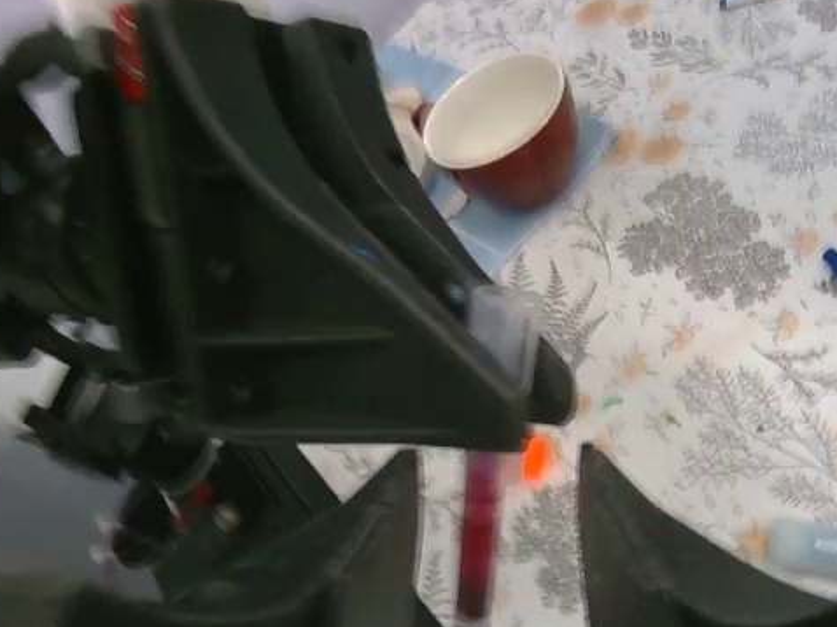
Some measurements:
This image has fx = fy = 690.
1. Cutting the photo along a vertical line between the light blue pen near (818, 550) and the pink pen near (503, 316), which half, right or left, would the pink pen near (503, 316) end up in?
Left.
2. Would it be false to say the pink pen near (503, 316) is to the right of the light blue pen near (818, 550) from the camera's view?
Yes.
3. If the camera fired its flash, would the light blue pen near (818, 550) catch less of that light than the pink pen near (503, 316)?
Yes.
